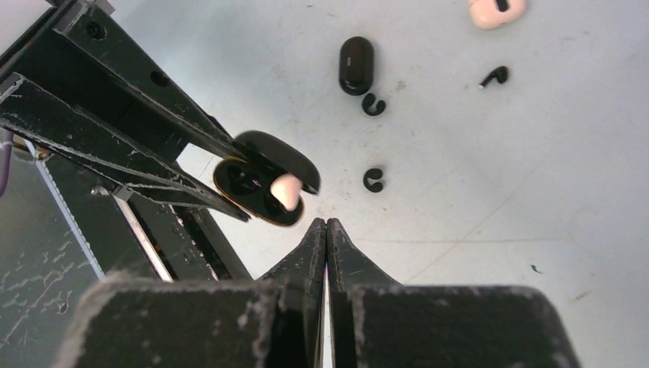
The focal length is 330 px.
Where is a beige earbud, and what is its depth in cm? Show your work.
Position in the image: (287, 184)
Edges: (277, 178), (299, 200)
Size in pixels = √((299 − 277)² + (200 − 178)²) = 31 px
True size ≈ 1.7 cm
Distance = focal length × true size / size in pixels = 330 × 1.7 / 31 = 18.1 cm
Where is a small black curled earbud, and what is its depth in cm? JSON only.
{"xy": [368, 101], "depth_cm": 36.9}
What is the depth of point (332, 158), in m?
0.38
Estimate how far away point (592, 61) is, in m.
0.34
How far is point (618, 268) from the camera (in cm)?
31.9
